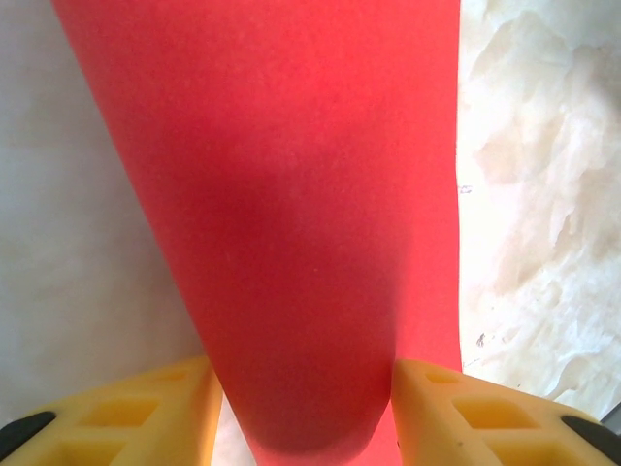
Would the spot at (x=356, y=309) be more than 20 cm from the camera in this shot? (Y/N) N.
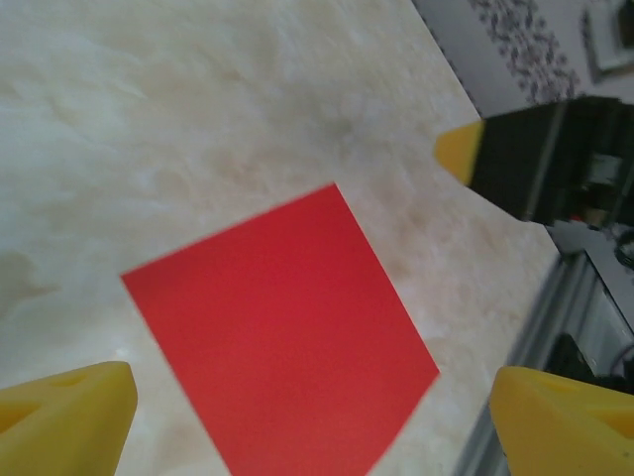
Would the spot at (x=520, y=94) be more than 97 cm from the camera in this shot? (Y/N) N.
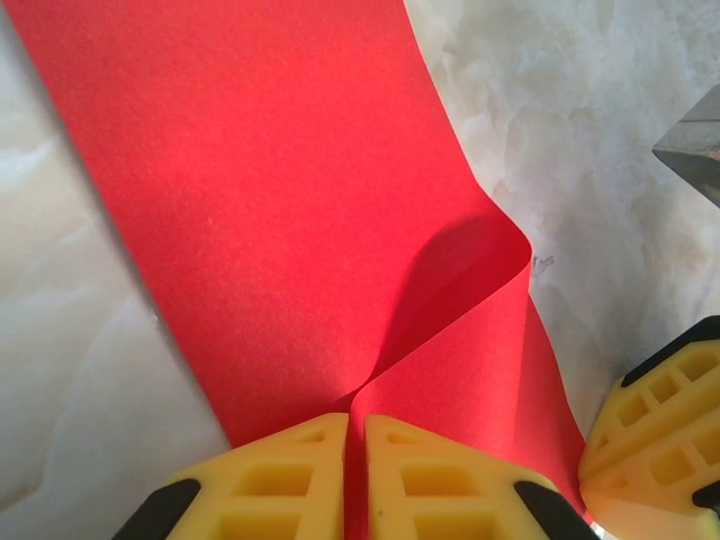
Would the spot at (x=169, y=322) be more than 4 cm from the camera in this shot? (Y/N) Y.
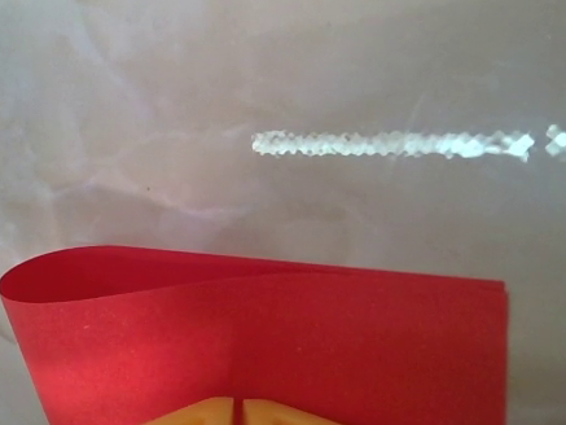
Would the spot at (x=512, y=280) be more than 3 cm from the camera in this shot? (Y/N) Y.
